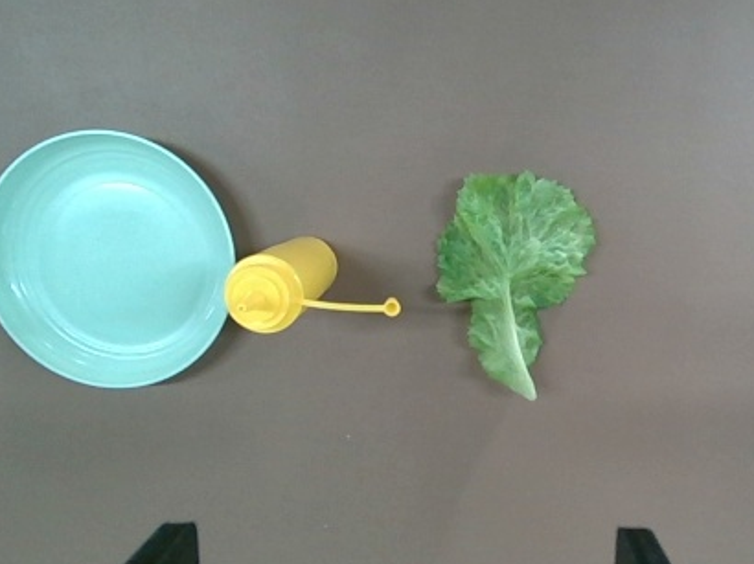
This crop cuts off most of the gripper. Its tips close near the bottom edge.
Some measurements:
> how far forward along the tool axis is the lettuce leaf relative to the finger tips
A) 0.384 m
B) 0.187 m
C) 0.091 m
A
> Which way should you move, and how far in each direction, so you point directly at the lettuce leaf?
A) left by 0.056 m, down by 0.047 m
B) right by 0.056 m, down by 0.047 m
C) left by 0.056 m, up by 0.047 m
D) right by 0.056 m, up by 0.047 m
D
